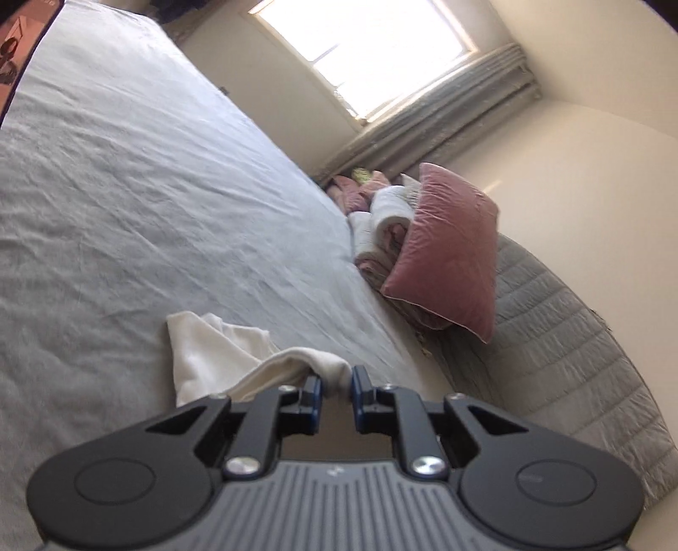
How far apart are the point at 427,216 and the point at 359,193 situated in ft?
3.249

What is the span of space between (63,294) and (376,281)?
40.05 inches

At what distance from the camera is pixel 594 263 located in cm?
111.5

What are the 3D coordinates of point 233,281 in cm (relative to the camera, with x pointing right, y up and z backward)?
(-14.0, 2.3, -41.8)

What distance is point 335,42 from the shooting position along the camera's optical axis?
1.979 meters

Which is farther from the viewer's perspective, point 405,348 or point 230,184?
point 405,348

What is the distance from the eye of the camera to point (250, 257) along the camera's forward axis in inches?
19.72

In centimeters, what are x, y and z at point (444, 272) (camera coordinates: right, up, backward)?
(34.7, 8.3, -97.3)

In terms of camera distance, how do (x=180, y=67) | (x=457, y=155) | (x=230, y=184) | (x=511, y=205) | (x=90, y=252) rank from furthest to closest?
1. (x=457, y=155)
2. (x=511, y=205)
3. (x=180, y=67)
4. (x=230, y=184)
5. (x=90, y=252)

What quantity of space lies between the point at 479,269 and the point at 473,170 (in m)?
1.675

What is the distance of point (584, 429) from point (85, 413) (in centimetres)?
117.4

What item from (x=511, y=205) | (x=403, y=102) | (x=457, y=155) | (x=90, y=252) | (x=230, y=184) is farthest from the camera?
(x=457, y=155)

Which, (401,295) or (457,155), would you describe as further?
(457,155)

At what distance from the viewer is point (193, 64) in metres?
1.794

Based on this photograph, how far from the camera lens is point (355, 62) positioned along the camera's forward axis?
6.962 ft

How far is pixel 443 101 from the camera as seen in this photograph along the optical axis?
6.903ft

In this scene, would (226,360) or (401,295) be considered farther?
(401,295)

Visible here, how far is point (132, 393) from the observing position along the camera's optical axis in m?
0.195

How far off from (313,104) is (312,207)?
1.598 meters

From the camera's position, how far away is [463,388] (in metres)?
1.081

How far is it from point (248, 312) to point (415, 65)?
111.49 inches

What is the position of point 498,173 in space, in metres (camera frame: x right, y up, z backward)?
(1.208, 0.920, -1.994)
